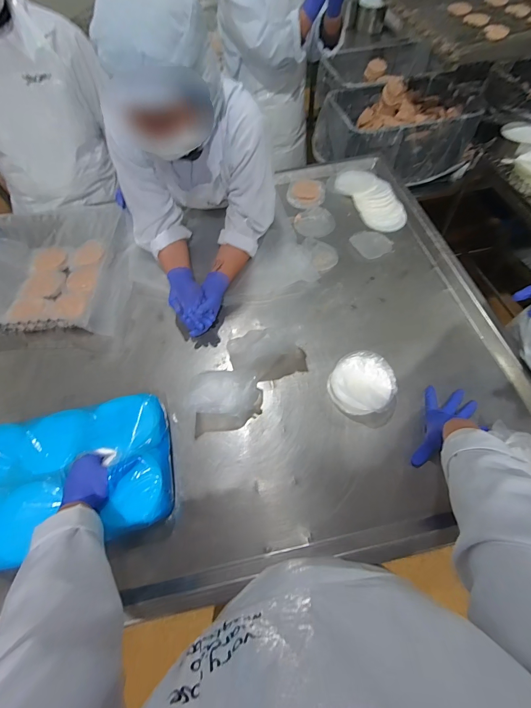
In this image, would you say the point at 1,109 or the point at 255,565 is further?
the point at 1,109

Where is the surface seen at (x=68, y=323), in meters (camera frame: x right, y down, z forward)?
(-0.472, -0.074, 0.779)

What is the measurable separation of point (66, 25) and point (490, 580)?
1424mm

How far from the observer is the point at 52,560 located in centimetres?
41.1

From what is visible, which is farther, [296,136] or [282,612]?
[296,136]

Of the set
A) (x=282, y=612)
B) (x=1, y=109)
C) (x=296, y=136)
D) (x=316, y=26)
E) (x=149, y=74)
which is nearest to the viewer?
(x=282, y=612)

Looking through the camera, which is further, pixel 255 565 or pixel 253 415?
pixel 253 415

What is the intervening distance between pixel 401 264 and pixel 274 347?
440mm

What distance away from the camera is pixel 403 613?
247 mm

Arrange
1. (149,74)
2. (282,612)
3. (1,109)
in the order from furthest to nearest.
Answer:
(1,109)
(149,74)
(282,612)

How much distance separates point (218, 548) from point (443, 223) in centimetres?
155.3

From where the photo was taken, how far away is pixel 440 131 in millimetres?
1199

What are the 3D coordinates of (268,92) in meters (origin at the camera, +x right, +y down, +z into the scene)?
(0.012, -1.021, 1.268)

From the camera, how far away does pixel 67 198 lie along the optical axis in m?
1.020

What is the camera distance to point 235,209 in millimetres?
878

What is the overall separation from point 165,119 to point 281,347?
495 mm

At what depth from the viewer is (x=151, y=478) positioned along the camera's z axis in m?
0.587

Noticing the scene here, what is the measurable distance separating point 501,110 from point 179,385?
171.5 centimetres

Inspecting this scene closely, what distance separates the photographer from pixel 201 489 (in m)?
0.634

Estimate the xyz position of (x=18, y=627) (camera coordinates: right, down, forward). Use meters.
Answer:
(-0.251, 0.277, 0.329)

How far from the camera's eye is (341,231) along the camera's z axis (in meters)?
0.979

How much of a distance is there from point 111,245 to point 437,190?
4.332 feet

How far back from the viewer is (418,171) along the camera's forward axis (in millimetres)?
1302
